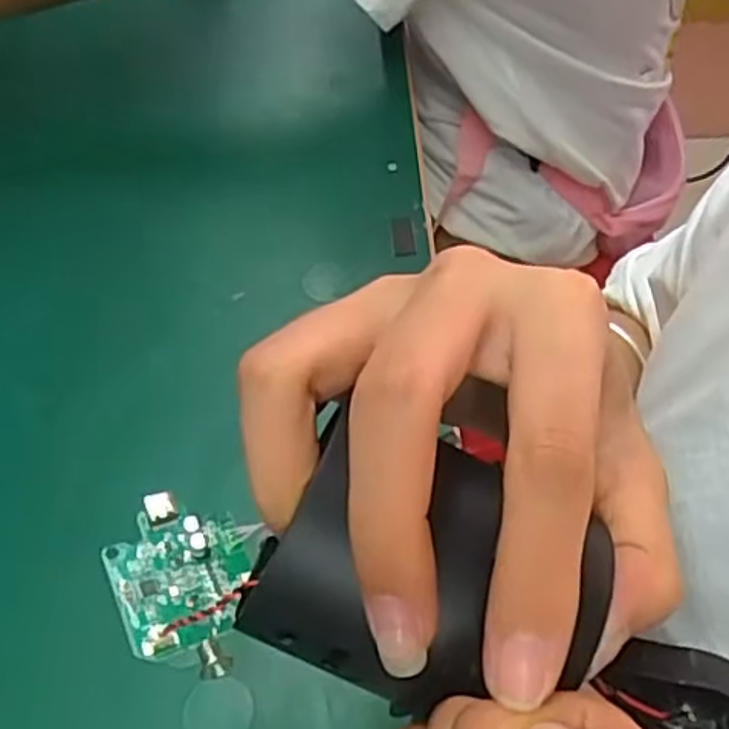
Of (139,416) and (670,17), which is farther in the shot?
(670,17)

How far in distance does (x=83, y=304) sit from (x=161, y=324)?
52 mm

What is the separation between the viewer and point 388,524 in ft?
0.473

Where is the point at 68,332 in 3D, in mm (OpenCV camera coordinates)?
(-171, -19, 508)

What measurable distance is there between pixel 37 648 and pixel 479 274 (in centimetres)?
31.3

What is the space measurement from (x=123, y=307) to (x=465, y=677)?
405 millimetres

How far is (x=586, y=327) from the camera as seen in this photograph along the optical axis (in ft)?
0.551

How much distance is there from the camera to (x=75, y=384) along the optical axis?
48.2 centimetres

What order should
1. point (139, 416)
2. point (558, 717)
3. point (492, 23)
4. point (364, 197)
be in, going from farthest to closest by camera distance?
point (492, 23), point (364, 197), point (139, 416), point (558, 717)

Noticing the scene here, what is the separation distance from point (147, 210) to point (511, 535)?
0.496m

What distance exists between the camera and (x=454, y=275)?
0.570ft

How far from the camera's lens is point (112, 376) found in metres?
0.484

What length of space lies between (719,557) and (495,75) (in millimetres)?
516

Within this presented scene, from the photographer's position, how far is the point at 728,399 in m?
0.262

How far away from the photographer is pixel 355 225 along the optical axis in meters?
0.543

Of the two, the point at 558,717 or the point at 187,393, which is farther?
the point at 187,393

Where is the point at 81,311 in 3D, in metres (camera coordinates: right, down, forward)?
(-0.167, -0.033, 0.520)

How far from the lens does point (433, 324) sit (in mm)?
159

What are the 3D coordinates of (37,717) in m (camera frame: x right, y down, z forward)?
(-0.139, 0.150, 0.381)

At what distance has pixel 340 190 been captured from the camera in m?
0.580

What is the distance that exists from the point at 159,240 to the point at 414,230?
16.8 centimetres

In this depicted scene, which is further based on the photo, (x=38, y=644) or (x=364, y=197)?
(x=364, y=197)

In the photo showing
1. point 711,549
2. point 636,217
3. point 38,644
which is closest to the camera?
point 711,549
